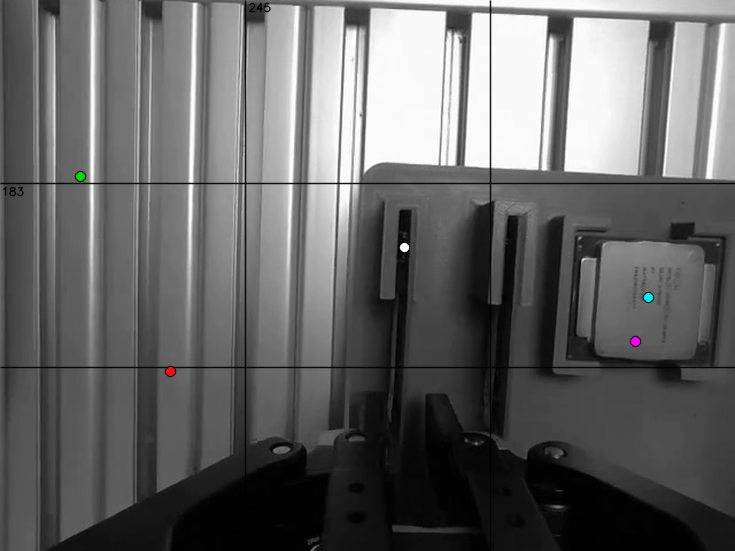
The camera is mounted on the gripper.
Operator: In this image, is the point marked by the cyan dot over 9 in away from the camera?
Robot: no
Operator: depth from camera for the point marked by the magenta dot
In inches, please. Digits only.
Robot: 6.3
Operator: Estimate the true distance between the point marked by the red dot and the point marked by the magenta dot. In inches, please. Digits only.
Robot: 7.1
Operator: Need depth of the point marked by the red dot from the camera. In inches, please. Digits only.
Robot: 7.3
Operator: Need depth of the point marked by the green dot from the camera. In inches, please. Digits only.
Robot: 7.1
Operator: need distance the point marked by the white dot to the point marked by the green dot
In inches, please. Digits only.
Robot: 5.3
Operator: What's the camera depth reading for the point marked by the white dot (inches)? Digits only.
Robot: 6.3
